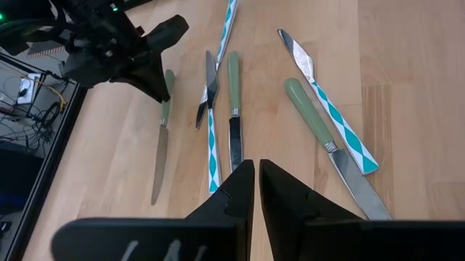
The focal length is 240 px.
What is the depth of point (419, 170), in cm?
20.7
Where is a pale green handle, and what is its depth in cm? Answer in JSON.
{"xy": [296, 93], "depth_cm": 28.5}
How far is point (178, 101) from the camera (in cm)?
38.0
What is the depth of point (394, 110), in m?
0.234
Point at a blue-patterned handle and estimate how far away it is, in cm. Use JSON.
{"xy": [364, 159], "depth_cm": 22.2}
